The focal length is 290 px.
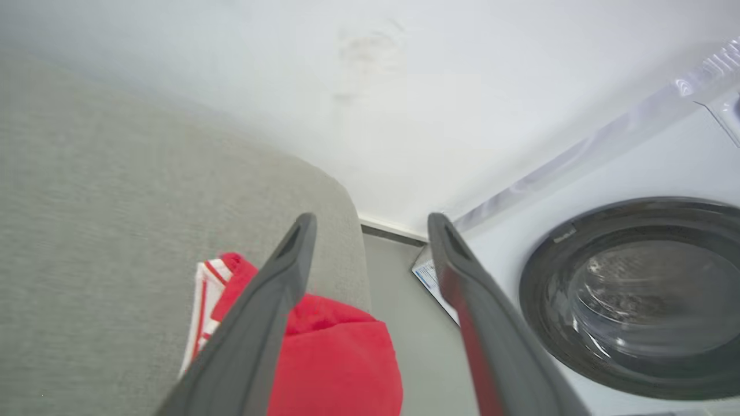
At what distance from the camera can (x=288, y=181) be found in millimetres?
349

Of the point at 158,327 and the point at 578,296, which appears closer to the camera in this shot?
the point at 158,327

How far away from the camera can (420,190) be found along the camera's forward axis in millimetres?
739

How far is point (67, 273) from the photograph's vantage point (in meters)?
0.173

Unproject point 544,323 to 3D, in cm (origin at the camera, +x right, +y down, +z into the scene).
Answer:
(44.3, 29.7, 69.5)

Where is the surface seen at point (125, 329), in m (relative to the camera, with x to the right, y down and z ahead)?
(-0.157, 0.081, 0.177)

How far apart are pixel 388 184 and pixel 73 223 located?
1.900 feet

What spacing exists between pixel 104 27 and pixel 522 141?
0.762 m

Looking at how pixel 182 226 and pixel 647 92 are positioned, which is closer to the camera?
pixel 182 226

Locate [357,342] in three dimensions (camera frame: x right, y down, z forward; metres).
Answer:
(-0.010, 0.128, 0.263)

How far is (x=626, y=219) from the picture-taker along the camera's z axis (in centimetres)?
53.5

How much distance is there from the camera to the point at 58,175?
0.657 feet

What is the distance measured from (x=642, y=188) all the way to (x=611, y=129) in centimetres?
13.7

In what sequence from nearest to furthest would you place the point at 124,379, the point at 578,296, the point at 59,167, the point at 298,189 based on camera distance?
1. the point at 124,379
2. the point at 59,167
3. the point at 298,189
4. the point at 578,296

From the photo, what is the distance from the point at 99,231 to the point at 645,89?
85.4 cm

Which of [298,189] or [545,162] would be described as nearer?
[298,189]

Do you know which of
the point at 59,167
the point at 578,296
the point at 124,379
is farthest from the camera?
the point at 578,296

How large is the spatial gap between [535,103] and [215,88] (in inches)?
23.09

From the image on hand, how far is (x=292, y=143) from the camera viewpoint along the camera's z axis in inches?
22.23

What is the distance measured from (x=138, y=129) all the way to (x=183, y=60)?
0.214 m

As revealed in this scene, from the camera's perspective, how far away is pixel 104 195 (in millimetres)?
213

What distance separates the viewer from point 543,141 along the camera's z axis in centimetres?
64.1

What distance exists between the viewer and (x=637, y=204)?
521mm
